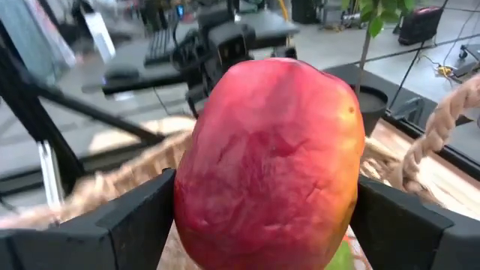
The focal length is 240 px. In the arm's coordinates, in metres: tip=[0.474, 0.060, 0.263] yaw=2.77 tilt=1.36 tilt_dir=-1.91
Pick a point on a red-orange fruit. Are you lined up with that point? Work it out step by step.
Red-orange fruit: at (271, 162)
Spot straight below the gripper: (261, 178)
Offset right in the picture ≈ 0.004 m
Offset up in the picture ≈ -0.022 m, after correcting for the viewing angle (in raw pixels, the point is above the landing spot)
Picture right, in the arm's axes = (cos(yaw), sin(yaw)) = (cos(2.77), sin(2.77)) = (-0.932, 0.363)
Picture up, in the arm's axes = (-sin(yaw), cos(yaw)) = (-0.363, -0.932)
Move = offset right × picture right + offset up × picture up = 0.004 × (-0.932, 0.363) + (-0.022) × (-0.363, -0.932) = (0.004, 0.022) m
Goal = tip + move = (0.474, 0.060) + (0.004, 0.022) = (0.478, 0.082) m
Length of the move = √(0.004² + 0.022²) = 0.022 m
Lined up (within 0.02 m)? 0.022 ≥ 0.02, so no
